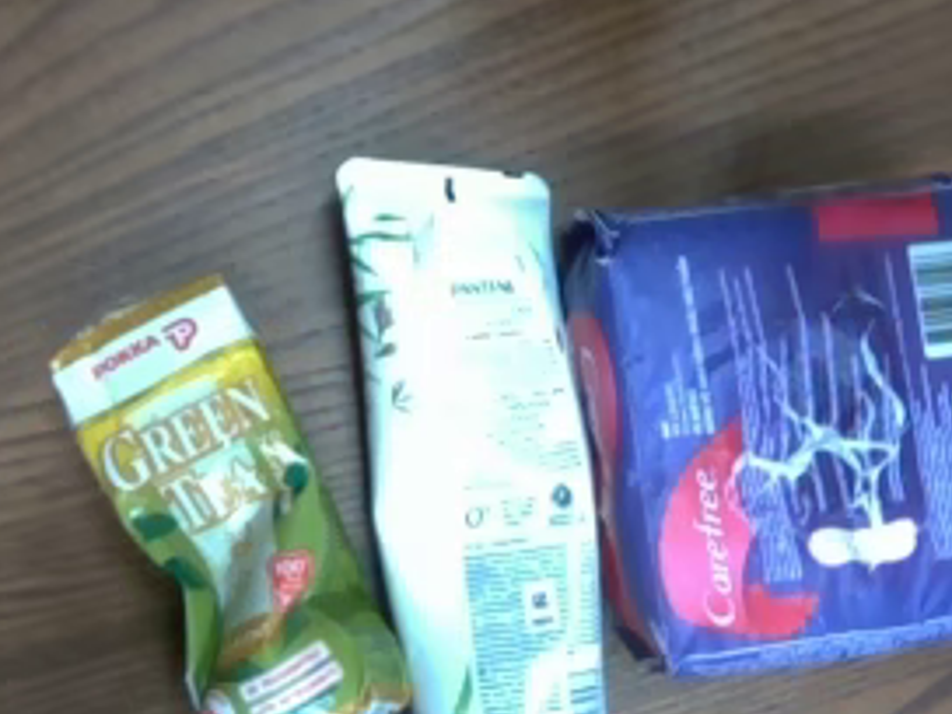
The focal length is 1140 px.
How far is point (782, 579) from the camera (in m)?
0.30
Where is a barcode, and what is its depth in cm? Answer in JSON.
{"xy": [950, 306], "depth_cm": 31.9}
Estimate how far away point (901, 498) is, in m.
0.31
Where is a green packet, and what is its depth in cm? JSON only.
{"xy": [187, 432], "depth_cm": 29.9}
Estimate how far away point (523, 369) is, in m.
0.32
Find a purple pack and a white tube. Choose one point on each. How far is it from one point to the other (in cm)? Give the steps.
Purple pack: at (824, 537), depth: about 30.3 cm
White tube: at (481, 509), depth: about 31.6 cm
Gap across the image: about 9.1 cm
Depth gap = 31.6 - 30.3 = 1.3 cm
Straight-line distance = sqrt(gap across the image^2 + depth gap^2) = sqrt(9.1^2 + 1.3^2) = 9.2 cm
